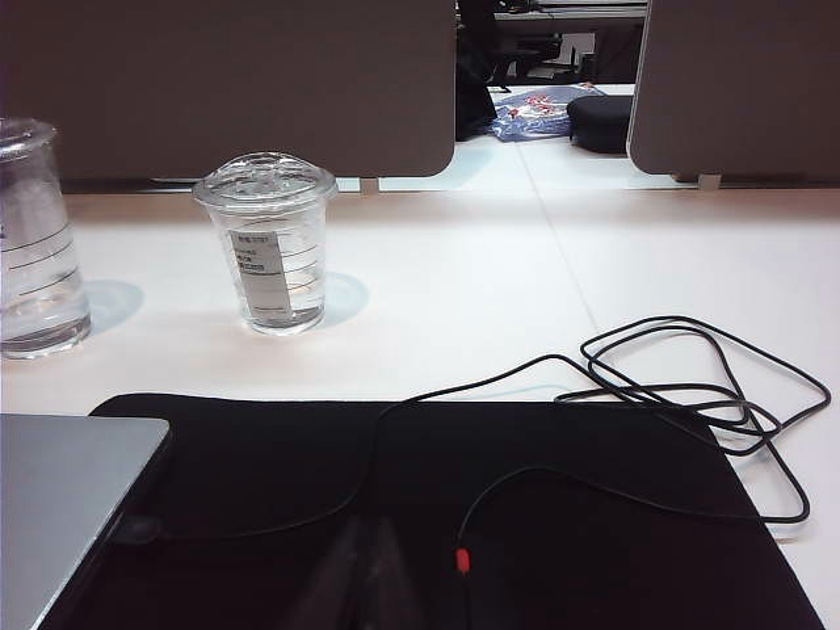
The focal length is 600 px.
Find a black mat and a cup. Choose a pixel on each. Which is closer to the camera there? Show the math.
Black mat: pixel (525, 526), depth: about 27.9 cm
Cup: pixel (33, 251), depth: about 39.0 cm
Depths: 27.9 < 39.0
Closer: black mat
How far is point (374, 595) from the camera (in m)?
0.248
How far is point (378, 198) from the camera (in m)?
0.708
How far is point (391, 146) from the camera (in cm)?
68.1
